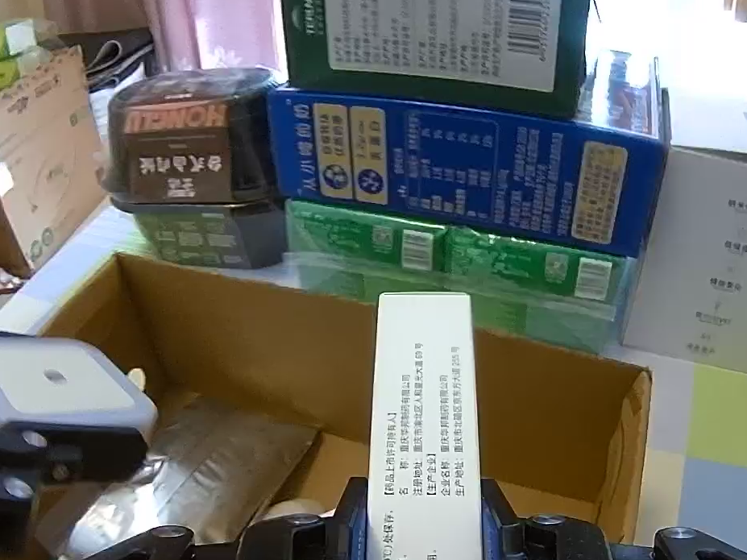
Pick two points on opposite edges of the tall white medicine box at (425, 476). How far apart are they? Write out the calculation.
Physical size ~ 2.3 cm
Edge pixels: (367, 476), (480, 476)
Size in the image = 480 - 367 = 113 px
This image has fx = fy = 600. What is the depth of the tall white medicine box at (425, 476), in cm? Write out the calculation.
Distance = focal length * physical size / size in the image = 600 * 2.3 / 113 = 12.2 cm
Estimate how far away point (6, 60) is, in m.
1.031
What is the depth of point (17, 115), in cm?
95.0
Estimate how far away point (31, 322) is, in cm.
49.9
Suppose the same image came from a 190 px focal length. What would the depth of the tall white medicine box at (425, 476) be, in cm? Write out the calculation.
Distance = focal length * physical size / size in the image = 190 * 2.3 / 113 = 3.9 cm
